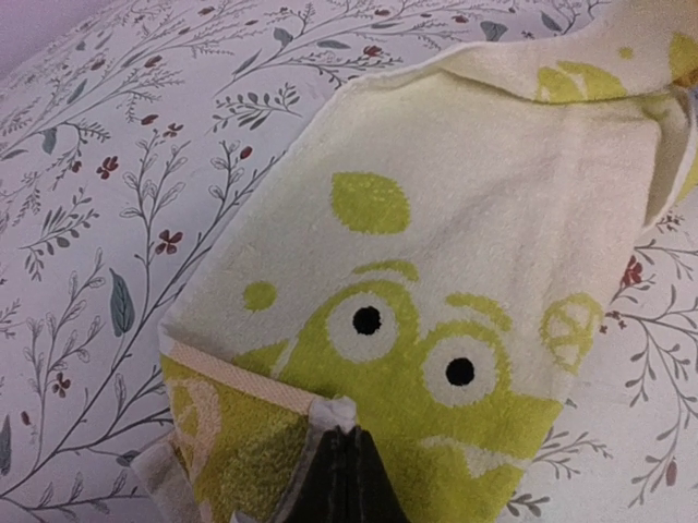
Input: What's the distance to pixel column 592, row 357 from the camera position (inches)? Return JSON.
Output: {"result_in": 4.7}
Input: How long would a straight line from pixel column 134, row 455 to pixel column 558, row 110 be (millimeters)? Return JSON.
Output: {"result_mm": 257}
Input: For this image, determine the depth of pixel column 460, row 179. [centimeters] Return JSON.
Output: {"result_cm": 15.3}
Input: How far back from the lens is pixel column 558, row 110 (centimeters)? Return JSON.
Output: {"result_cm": 16.6}
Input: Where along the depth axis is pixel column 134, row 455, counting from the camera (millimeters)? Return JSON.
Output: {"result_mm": 117}
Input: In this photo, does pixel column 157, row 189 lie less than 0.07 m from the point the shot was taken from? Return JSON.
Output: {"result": false}
